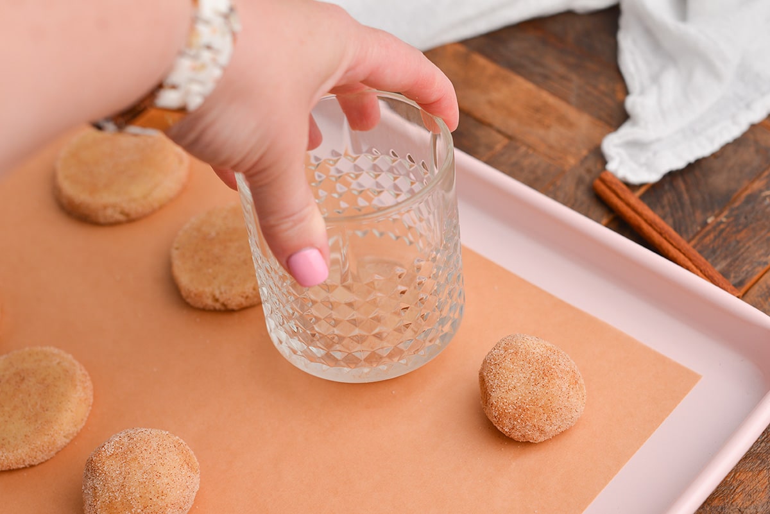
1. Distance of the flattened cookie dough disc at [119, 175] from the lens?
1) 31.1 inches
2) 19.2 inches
2)
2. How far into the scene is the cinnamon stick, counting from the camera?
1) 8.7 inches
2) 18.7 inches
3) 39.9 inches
2)
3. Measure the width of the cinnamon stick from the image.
0.4 inches.
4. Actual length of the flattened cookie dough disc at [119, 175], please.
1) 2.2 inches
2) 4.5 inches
1)
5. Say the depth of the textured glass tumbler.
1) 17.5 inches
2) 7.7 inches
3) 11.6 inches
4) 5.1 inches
1)
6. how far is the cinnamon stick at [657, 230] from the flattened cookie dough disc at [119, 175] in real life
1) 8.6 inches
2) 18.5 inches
1)
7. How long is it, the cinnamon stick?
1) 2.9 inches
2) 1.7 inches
1)
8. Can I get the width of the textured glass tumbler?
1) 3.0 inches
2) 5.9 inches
1)
